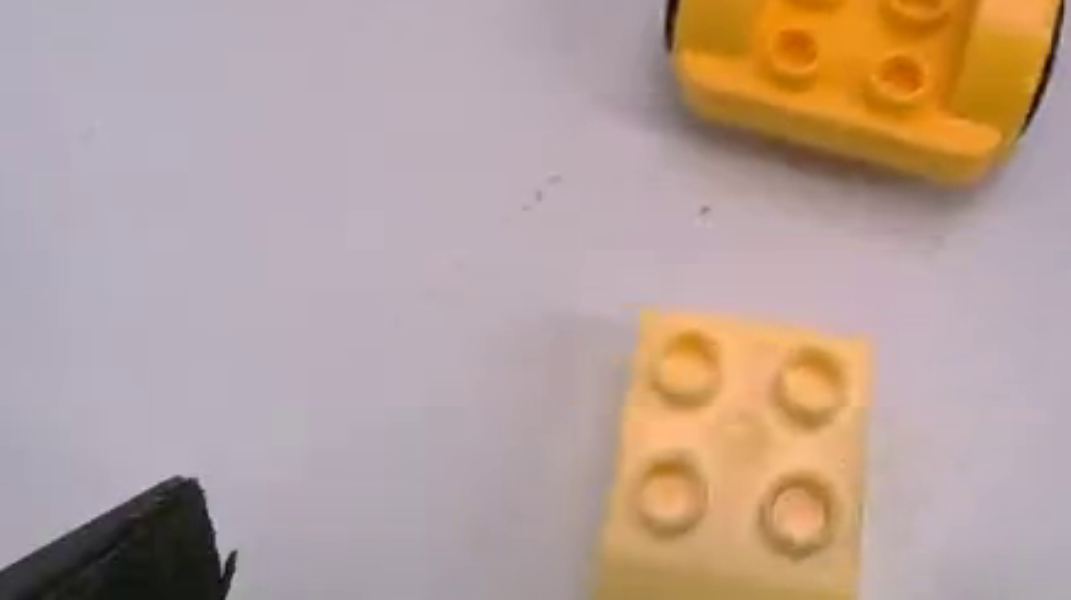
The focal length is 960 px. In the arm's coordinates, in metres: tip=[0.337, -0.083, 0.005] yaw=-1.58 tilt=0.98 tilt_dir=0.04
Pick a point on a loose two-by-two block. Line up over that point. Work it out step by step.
Loose two-by-two block: pixel (734, 525)
Spot straight below the gripper: (700, 564)
Error right in the image ≈ 0.004 m
Error up in the image ≈ 0.005 m
Image right, in the arm's axes = (cos(yaw), sin(yaw)) = (cos(-1.58), sin(-1.58)) = (-0.009, -1.000)
Image up, in the arm's axes = (-sin(yaw), cos(yaw)) = (1.000, -0.009)
Move = error right × image right + error up × image up = 0.004 × (-0.009, -1.000) + 0.005 × (1.000, -0.009) = (0.005, -0.004) m
Target = tip + move = (0.337, -0.083) + (0.005, -0.004) = (0.342, -0.087) m
Distance to move = √(0.005² + (-0.004)²) = 0.006 m
Lined up before the move (within 0.02 m)? 0.006 < 0.02, so yes
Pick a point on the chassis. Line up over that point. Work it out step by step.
Chassis: pixel (868, 1)
Spot straight below the gripper: (700, 564)
Error right in the image ≈ 0.029 m
Error up in the image ≈ 0.085 m
Image right, in the arm's axes = (cos(yaw), sin(yaw)) = (cos(-1.58), sin(-1.58)) = (-0.009, -1.000)
Image up, in the arm's axes = (-sin(yaw), cos(yaw)) = (1.000, -0.009)
Move = error right × image right + error up × image up = 0.029 × (-0.009, -1.000) + 0.085 × (1.000, -0.009) = (0.085, -0.030) m
Target = tip + move = (0.337, -0.083) + (0.085, -0.030) = (0.422, -0.113) m
Distance to move = √(0.085² + (-0.030)²) = 0.090 m
Lined up before the move (within 0.02 m)? 0.090 ≥ 0.02, so no
